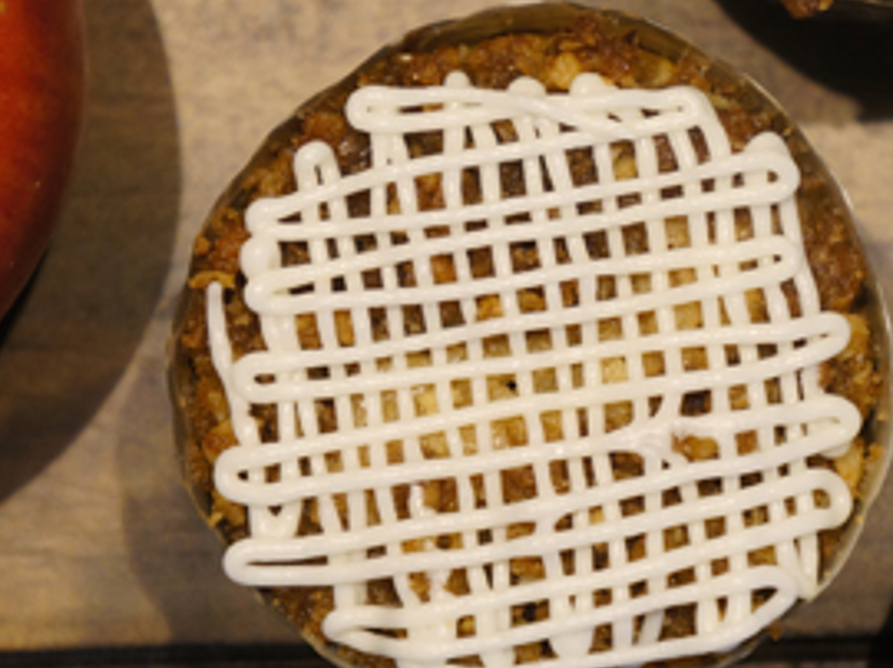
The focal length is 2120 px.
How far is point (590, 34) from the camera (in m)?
0.210
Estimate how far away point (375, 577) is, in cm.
20.2
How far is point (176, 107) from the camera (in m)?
0.235
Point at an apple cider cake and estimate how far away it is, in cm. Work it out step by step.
Position in the image: (530, 368)
Opposite edges: (173, 395), (881, 335)
Size in pixels = sqrt((881 - 173)^2 + (395 - 335)^2) = 711 px
Physical size ≈ 6.8 cm
Depth = focal length * physical size / size in pixels = 2120 * 6.8 / 711 = 20.3 cm
